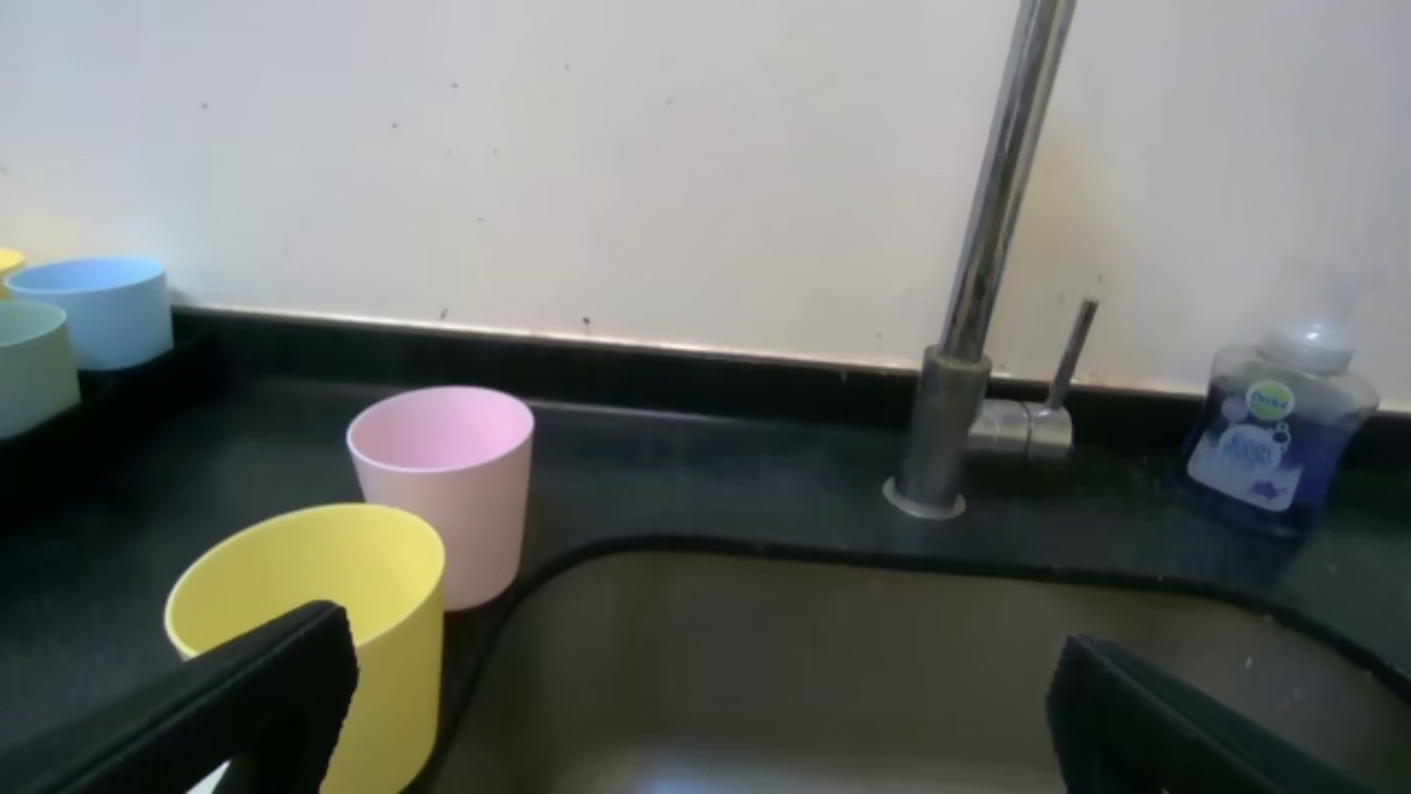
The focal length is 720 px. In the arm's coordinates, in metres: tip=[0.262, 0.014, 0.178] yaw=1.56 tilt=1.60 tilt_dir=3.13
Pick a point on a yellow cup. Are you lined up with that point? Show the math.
Yellow cup: pixel (393, 687)
Spot straight below the gripper: below the image
Gap right in the image: about -0.093 m
Gap up in the image: about 0.081 m
Image right, in the arm's axes = (cos(yaw), sin(yaw)) = (cos(1.56), sin(1.56)) = (0.011, 1.000)
Image up, in the arm's axes = (-sin(yaw), cos(yaw)) = (-1.000, 0.011)
Move = gap right * image right + gap up * image up = -0.093 * (0.011, 1.000) + 0.081 * (-1.000, 0.011) = (-0.082, -0.092) m
Goal = tip + move = (0.262, 0.014) + (-0.082, -0.092) = (0.180, -0.078) m
Distance to move = sqrt((-0.082)^2 + (-0.092)^2) = 0.123 m
Lined up (within 0.02 m)? 0.123 >= 0.02, so no
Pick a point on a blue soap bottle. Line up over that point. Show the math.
Blue soap bottle: pixel (1279, 431)
Spot straight below the gripper: below the image
Gap right in the image: about 0.326 m
Gap up in the image: about 0.286 m
Image right, in the arm's axes = (cos(yaw), sin(yaw)) = (cos(1.56), sin(1.56)) = (0.011, 1.000)
Image up, in the arm's axes = (-sin(yaw), cos(yaw)) = (-1.000, 0.011)
Move = gap right * image right + gap up * image up = 0.326 * (0.011, 1.000) + 0.286 * (-1.000, 0.011) = (-0.282, 0.329) m
Goal = tip + move = (0.262, 0.014) + (-0.282, 0.329) = (-0.020, 0.343) m
Distance to move = sqrt((-0.282)^2 + 0.329^2) = 0.433 m
Lined up before the move (within 0.02 m)? 0.433 >= 0.02, so no
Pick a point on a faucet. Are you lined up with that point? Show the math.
Faucet: pixel (993, 290)
Spot straight below the gripper: below the image
Gap right in the image: about 0.151 m
Gap up in the image: about 0.297 m
Image right, in the arm's axes = (cos(yaw), sin(yaw)) = (cos(1.56), sin(1.56)) = (0.011, 1.000)
Image up, in the arm's axes = (-sin(yaw), cos(yaw)) = (-1.000, 0.011)
Move = gap right * image right + gap up * image up = 0.151 * (0.011, 1.000) + 0.297 * (-1.000, 0.011) = (-0.295, 0.154) m
Goal = tip + move = (0.262, 0.014) + (-0.295, 0.154) = (-0.033, 0.168) m
Distance to move = sqrt((-0.295)^2 + 0.154^2) = 0.333 m
Lined up (within 0.02 m)? 0.333 >= 0.02, so no
